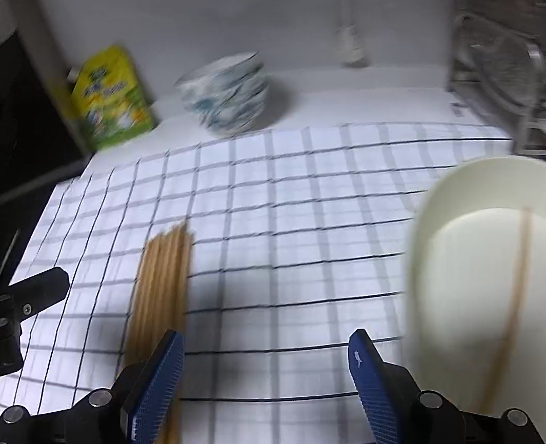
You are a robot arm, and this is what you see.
How far is the pale cream plate @ x=495, y=201 from point x=463, y=48? Use a full sentence. Taking depth into account, the pale cream plate @ x=495, y=201 and point x=463, y=48 are 0.324 m apart.
Is the pale cream plate @ x=495, y=201 or is point x=463, y=48 the farther one from the camera? Use a full sentence. Of the pale cream plate @ x=495, y=201 and point x=463, y=48, the one sitting further away is point x=463, y=48.
Judging by depth only, is point x=506, y=443 nearer to the viewer than point x=107, y=354? (Y/N) Y
What is the true 3D distance from point x=506, y=443 to point x=20, y=127? Use a full sentence. Between point x=506, y=443 and point x=20, y=127, the distance is 0.682 m.
How far back from the lens is point x=435, y=428? Use a full sentence. The estimated depth of point x=435, y=428 from the camera is 0.057 m.
